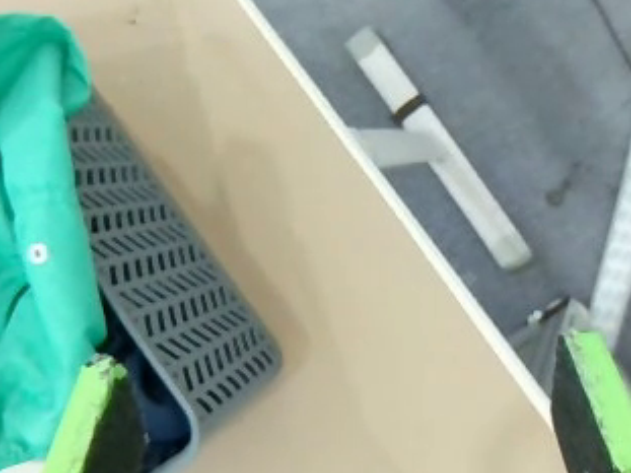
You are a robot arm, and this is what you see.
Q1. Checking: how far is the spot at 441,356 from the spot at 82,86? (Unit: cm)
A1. Measured in 3D, the distance from the spot at 441,356 to the spot at 82,86 is 27.1 cm.

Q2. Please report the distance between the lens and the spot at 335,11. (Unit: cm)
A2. Along the camera's viewing axis, the spot at 335,11 is 137.1 cm out.

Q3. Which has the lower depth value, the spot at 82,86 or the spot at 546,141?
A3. Comparing the spot at 82,86 with the spot at 546,141, the nearer to the camera is the spot at 82,86.

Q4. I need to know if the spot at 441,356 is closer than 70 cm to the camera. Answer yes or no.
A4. Yes.

